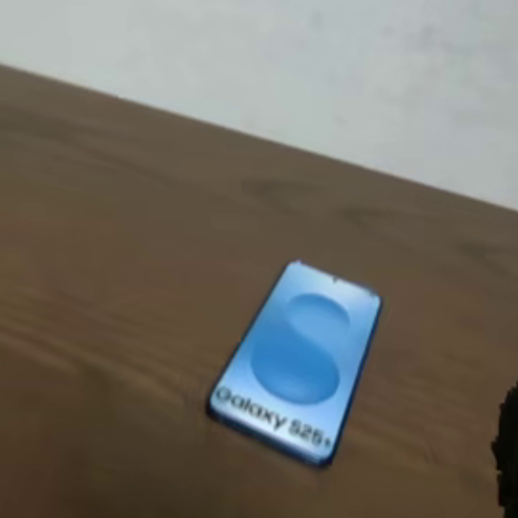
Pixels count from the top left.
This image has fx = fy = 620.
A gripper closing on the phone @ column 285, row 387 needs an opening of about 7.2 cm.
